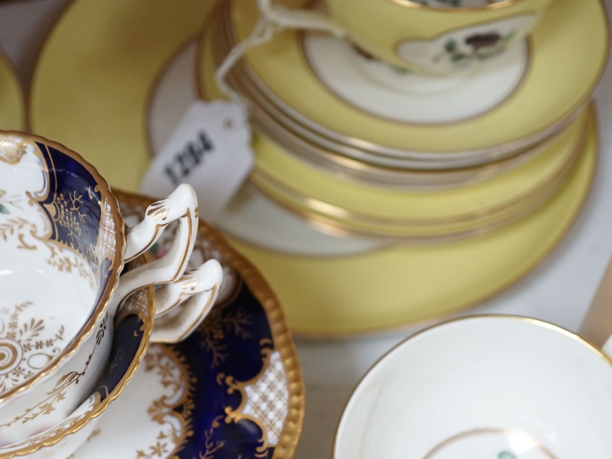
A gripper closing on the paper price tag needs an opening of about 3 cm.
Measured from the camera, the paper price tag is 45 cm away.
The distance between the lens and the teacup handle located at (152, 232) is 35 cm.
